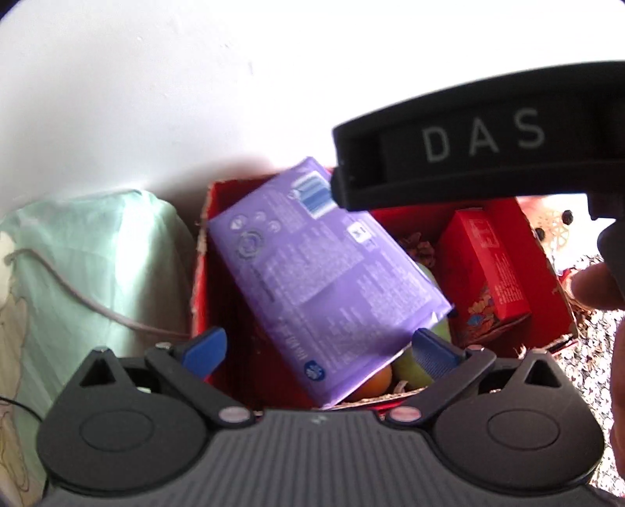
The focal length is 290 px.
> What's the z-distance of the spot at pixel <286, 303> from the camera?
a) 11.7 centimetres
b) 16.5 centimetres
b) 16.5 centimetres
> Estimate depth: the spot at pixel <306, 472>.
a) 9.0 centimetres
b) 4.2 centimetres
b) 4.2 centimetres
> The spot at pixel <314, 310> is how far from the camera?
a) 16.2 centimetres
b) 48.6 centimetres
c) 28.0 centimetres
a) 16.2 centimetres
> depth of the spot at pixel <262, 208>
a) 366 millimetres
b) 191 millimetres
b) 191 millimetres
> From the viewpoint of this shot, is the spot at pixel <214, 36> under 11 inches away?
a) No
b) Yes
b) Yes
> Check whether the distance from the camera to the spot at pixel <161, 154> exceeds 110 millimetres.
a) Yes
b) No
a) Yes
